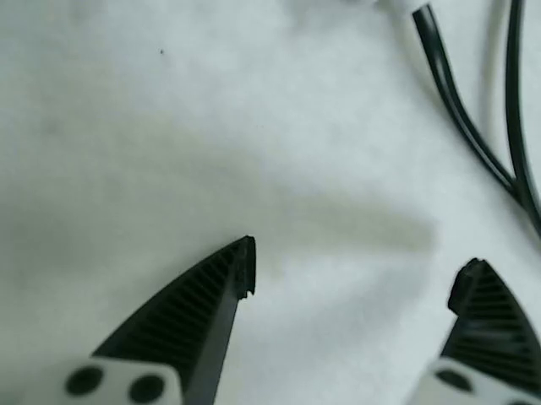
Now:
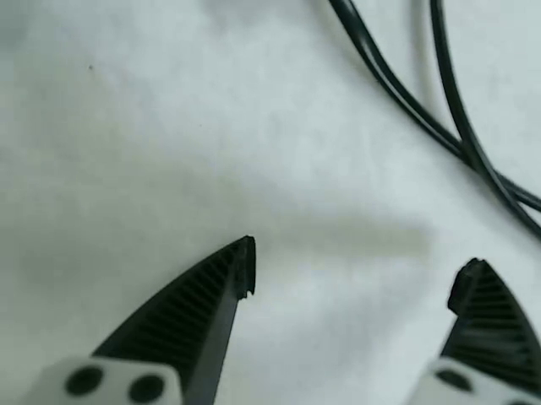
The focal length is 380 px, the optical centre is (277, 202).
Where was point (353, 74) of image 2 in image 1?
[420, 95]
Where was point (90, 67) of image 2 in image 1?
[162, 51]
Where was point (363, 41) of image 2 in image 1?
[439, 64]
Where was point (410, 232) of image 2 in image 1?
[448, 257]
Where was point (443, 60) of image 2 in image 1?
[513, 94]
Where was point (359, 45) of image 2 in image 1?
[434, 68]
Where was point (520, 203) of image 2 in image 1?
out of view
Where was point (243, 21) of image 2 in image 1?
[321, 27]
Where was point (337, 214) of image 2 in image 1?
[381, 230]
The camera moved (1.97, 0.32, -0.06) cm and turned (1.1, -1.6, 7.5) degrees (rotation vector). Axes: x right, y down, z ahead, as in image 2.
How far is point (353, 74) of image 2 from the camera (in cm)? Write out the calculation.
In image 1: (420, 95)
Lens distortion: small
Corrected for the turn = (420, 95) rotated by (-1.1, 1.6, -7.5) degrees = (416, 83)
Disparity in x = 416 − 353 = 63 px
Pixels from centre = 416 − 277 = 139 px
Depth = (focal length × move right − pixels from centre × move ahead) ÷ disparity = (380 × 1.97 − 139 × (-0.06)) ÷ 63 = (748.6 − (-8.34)) ÷ 63 = 756.94 ÷ 63 = 12.0 cm
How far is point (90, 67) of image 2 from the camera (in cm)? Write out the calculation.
In image 1: (162, 51)
Lens distortion: small
Corrected for the turn = (162, 51) rotated by (-1.1, 1.6, -7.5) degrees = (156, 76)
Disparity in x = 156 − 90 = 66 px
Pixels from centre = 156 − 277 = -121 px
Depth = (focal length × move right − pixels from centre × move ahead) ÷ disparity = (380 × 1.97 − (-121) × (-0.06)) ÷ 66 = (748.6 − 7.26) ÷ 66 = 741.34 ÷ 66 = 11.2 cm
